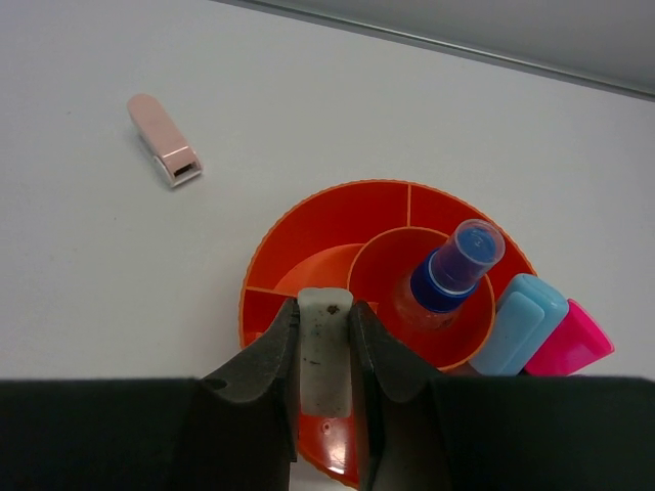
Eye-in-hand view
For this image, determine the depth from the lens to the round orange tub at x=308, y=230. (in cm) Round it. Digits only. 23
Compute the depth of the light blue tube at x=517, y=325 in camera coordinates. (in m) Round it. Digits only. 0.16
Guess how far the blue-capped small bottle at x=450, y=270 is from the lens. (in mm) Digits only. 135
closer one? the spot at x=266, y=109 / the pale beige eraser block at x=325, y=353 pale beige eraser block at x=325, y=353
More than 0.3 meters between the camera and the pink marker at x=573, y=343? no
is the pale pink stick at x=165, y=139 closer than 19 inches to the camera yes
